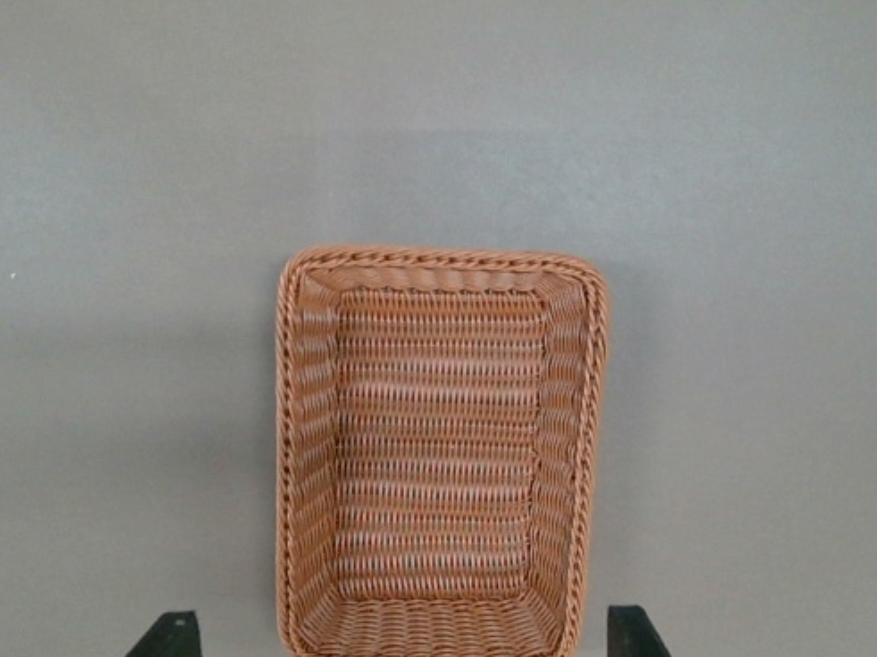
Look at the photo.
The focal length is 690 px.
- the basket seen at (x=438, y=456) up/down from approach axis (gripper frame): down by 6 cm
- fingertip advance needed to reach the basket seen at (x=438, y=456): 42 cm
